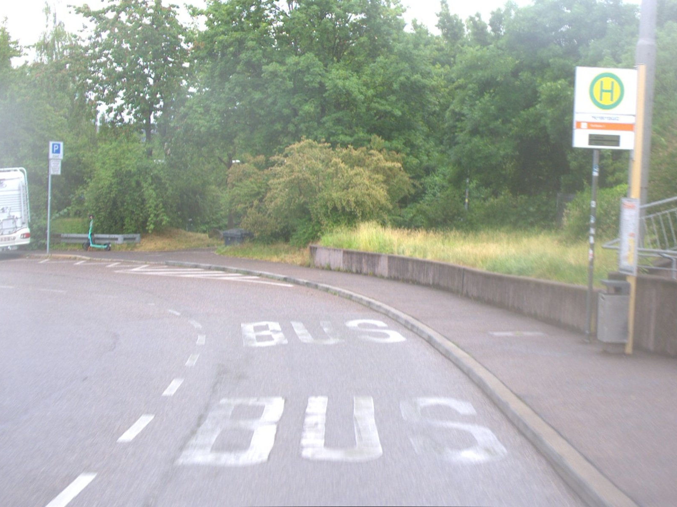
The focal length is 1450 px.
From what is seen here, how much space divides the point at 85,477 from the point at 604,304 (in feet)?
36.3

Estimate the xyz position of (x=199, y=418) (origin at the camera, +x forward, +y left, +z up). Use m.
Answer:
(12.24, 1.17, -1.38)

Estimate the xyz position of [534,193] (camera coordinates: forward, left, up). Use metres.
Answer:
(56.30, -7.64, 2.32)

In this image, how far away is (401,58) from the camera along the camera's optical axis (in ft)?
154

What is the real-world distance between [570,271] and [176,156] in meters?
30.2

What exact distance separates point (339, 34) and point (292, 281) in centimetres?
1476

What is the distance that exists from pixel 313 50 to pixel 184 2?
6.88 m

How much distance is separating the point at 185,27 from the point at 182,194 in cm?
619

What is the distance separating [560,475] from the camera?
9.34 meters

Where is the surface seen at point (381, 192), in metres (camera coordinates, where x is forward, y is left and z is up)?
(41.09, -1.20, 1.74)

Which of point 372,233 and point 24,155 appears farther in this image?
point 24,155

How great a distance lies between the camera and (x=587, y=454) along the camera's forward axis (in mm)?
9597

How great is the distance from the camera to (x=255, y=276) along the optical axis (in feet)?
117

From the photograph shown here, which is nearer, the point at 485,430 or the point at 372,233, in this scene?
the point at 485,430

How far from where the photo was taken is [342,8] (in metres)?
46.2

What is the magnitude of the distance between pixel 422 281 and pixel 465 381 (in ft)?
53.2

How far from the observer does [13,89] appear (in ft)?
174

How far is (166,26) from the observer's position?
51.1m

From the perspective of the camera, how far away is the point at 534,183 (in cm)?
5615

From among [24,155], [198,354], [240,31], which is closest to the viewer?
[198,354]

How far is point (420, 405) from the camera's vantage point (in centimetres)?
1306

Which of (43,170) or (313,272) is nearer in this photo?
(313,272)

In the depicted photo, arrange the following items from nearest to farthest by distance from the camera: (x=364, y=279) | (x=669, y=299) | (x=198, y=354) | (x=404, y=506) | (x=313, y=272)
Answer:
(x=404, y=506)
(x=669, y=299)
(x=198, y=354)
(x=364, y=279)
(x=313, y=272)
